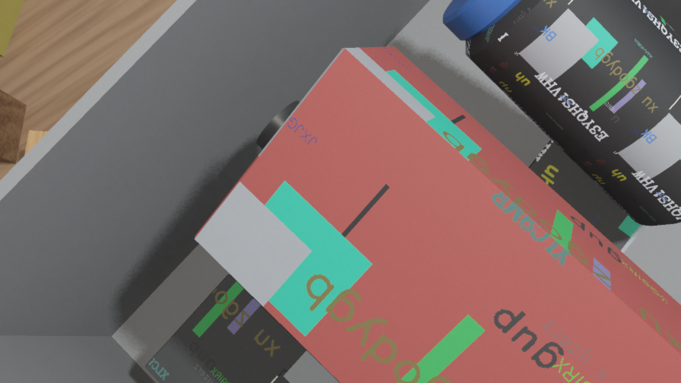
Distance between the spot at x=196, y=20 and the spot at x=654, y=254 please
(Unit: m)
About 0.316 metres.

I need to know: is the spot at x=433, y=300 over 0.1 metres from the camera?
Yep.

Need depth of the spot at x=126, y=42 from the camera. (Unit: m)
About 0.526 metres.

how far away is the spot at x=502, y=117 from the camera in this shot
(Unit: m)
About 0.483 metres.

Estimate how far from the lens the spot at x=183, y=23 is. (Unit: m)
About 0.287 metres.

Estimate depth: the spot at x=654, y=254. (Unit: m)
About 0.456 metres.

